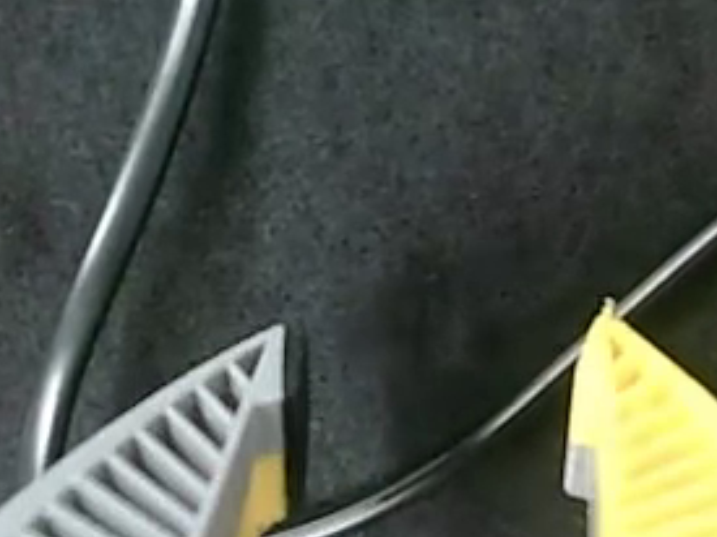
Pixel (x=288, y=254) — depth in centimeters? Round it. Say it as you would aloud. fourteen centimetres
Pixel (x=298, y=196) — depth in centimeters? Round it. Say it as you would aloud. fourteen centimetres
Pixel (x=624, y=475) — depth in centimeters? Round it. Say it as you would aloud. ten centimetres
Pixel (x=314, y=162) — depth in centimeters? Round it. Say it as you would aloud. fourteen centimetres
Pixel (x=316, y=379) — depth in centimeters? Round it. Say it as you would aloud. fourteen centimetres
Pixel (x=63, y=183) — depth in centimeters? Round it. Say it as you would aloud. fifteen centimetres
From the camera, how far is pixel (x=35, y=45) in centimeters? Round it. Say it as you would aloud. fifteen centimetres
